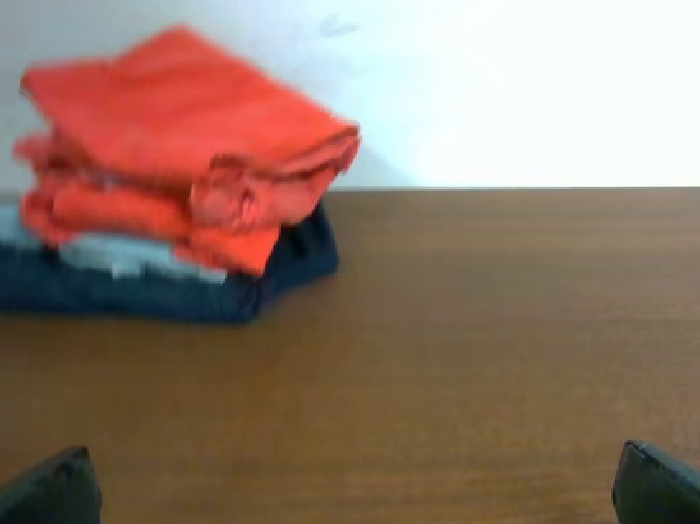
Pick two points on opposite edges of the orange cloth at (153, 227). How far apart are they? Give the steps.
Actual size ~ 18.4 cm
Opposite edges: (21, 203), (272, 249)
Apparent size = sqrt((272 - 21)**2 + (249 - 203)**2) = 255 px
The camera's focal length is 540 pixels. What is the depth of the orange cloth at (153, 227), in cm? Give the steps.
Depth = focal length * actual size / apparent size = 540 * 18.4 / 255 = 39.0 cm
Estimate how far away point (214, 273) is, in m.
0.386
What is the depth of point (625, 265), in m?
0.459
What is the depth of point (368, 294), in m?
0.432
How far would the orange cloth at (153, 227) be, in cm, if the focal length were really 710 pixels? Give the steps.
Depth = focal length * actual size / apparent size = 710 * 18.4 / 255 = 51.2 cm
